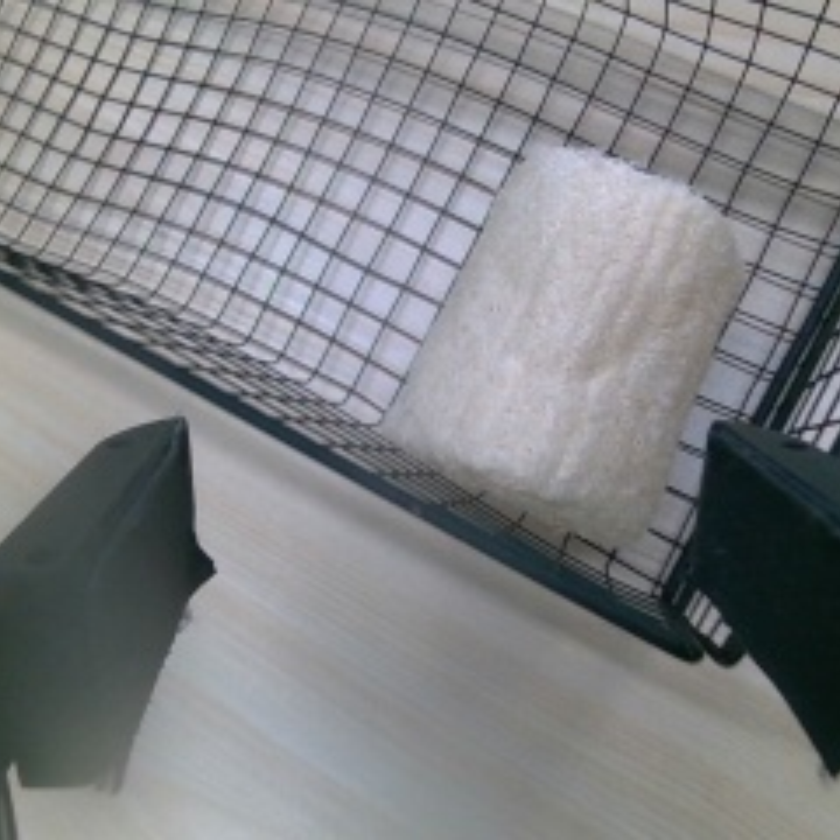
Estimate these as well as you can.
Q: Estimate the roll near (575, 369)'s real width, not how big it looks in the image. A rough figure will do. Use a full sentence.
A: Width-wise, the roll near (575, 369) comes in at 6 cm.
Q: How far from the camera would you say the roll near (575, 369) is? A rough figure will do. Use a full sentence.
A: The estimated depth of the roll near (575, 369) from the camera is 16 cm.
